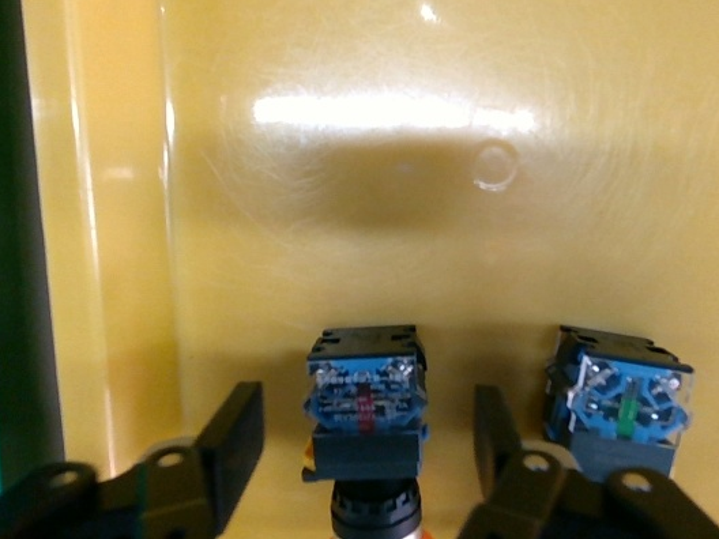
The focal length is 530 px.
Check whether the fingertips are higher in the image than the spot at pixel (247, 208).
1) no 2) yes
1
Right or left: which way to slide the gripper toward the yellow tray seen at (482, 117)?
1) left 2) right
2
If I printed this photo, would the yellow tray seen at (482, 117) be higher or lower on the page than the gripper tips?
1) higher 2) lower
1
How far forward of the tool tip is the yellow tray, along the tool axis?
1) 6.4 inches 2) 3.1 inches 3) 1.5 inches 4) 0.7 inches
4
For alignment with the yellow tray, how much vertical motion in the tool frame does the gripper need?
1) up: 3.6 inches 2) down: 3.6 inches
1
